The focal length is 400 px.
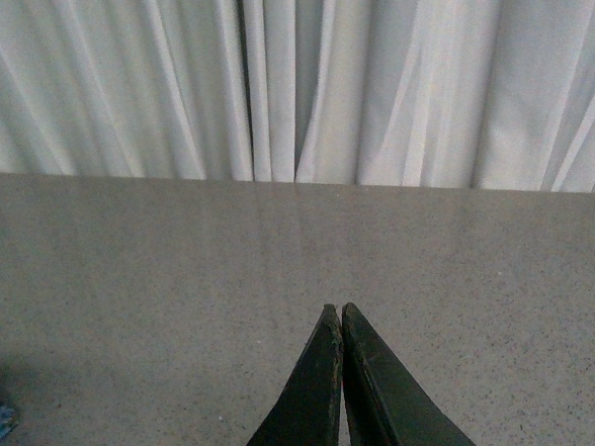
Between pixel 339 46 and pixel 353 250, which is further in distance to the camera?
pixel 339 46

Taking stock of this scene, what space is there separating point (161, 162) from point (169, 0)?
0.879 ft

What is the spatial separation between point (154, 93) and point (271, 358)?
0.495 m

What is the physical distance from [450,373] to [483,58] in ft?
1.394

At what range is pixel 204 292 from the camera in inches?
17.87

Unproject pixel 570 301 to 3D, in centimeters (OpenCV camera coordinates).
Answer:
(28.6, 8.3, 41.1)

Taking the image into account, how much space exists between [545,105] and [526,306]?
285 mm

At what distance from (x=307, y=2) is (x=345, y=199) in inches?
10.97

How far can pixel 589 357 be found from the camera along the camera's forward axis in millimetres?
350

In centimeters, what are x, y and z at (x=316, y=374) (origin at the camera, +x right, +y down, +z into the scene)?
(0.3, 2.7, 7.3)

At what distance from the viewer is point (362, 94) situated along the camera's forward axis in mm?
593

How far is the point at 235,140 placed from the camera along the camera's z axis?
25.77 inches

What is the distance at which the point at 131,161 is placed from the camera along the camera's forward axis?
0.727 meters

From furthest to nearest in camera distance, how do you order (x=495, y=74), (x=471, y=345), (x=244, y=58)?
(x=244, y=58) > (x=495, y=74) > (x=471, y=345)

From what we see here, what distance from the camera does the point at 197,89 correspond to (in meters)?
0.649

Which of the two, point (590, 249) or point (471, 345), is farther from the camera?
point (590, 249)

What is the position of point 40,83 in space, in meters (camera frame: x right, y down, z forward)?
(-0.431, -0.235, 0.684)

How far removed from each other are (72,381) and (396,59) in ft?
1.692

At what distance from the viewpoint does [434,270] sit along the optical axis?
467 millimetres

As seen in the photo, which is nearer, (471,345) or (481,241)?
(471,345)

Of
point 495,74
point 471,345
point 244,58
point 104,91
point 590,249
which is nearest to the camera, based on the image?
point 471,345

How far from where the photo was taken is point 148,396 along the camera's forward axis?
0.341m

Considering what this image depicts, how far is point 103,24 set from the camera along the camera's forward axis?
0.617 metres
